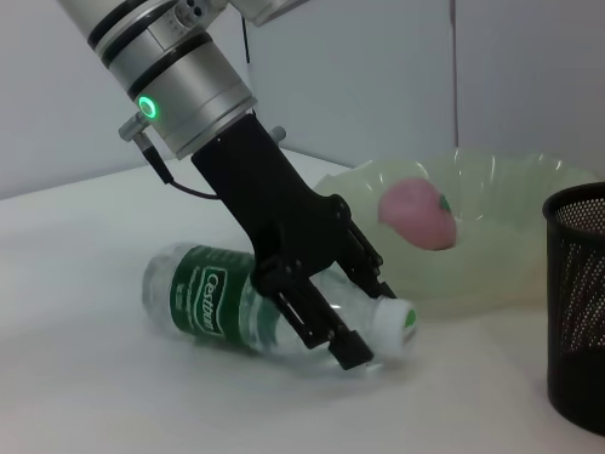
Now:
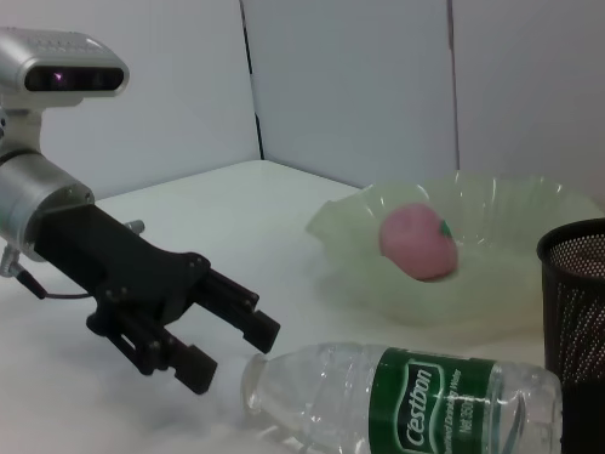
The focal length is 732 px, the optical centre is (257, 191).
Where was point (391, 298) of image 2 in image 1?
[392, 268]
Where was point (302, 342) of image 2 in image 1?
hidden
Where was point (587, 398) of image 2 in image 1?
[594, 357]
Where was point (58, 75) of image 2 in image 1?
moved
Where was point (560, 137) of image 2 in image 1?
[561, 112]
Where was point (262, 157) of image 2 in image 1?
hidden
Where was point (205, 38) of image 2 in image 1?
hidden
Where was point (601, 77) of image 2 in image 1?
[604, 50]
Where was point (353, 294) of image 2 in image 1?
hidden
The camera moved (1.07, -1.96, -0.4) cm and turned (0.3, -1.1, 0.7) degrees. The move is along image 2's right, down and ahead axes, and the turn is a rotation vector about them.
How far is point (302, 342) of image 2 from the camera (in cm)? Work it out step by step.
Same point in image 1: hidden, so can't triangulate
Depth ≈ 52.1 cm
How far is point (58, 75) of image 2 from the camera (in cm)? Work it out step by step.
Same point in image 1: it moved, so can't triangulate
Depth ≈ 42.2 cm
